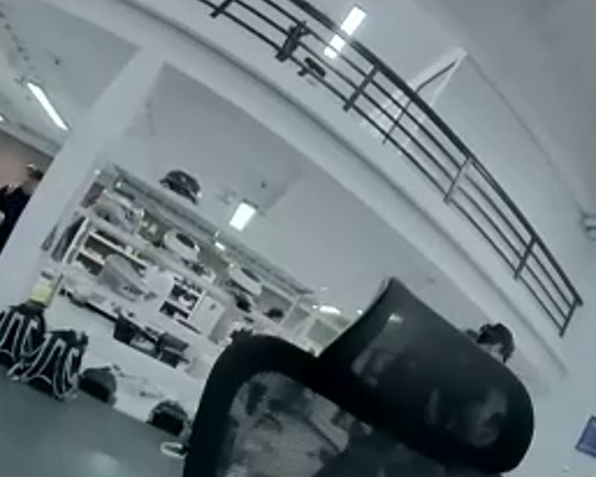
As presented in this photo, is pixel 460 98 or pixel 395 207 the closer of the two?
pixel 395 207

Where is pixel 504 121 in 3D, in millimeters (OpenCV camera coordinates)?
(2358, -1522, 3990)

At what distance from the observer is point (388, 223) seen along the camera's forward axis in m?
2.995

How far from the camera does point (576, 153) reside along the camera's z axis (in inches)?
163.24

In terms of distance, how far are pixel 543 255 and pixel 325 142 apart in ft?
10.001

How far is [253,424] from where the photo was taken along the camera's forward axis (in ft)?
1.052

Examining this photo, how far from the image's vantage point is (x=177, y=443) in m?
2.174

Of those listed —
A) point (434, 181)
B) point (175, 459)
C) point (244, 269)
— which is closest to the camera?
point (175, 459)

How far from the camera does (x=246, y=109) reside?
2.692 meters

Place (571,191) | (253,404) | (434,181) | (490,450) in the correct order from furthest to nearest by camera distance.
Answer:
(571,191) > (434,181) > (490,450) > (253,404)

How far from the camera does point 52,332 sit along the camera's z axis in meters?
1.891

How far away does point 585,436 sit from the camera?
8.942ft

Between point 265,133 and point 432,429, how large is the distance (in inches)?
107.23

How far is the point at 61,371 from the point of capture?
1785 mm

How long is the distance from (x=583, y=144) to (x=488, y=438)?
542.9 cm

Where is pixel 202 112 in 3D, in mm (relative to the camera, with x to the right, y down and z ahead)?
(-779, -1083, 3054)

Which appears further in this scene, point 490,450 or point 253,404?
point 490,450

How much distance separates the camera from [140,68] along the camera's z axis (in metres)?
2.489

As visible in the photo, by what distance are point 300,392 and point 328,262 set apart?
4.534 metres

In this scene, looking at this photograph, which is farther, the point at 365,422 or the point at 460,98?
the point at 460,98

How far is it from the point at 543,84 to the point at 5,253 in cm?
570.3

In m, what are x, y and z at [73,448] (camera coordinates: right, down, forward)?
(-1.196, 0.976, 1.405)

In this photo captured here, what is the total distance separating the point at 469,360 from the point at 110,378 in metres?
2.811
